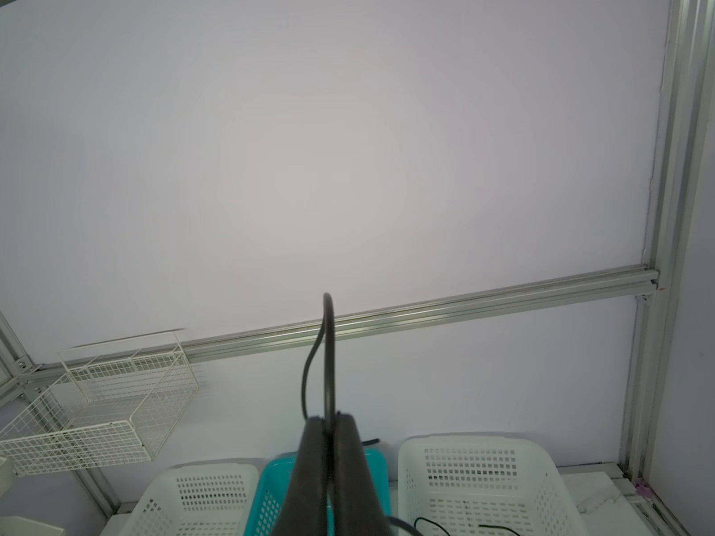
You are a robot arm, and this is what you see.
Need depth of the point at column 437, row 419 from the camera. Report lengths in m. 0.637 m
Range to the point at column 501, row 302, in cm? 52.4 cm
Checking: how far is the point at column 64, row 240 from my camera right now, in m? 0.484 m
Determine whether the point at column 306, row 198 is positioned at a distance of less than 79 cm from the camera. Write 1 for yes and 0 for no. 1
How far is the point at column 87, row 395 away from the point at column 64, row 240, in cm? 33.5 cm
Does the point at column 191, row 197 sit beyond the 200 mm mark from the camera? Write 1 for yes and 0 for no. 1
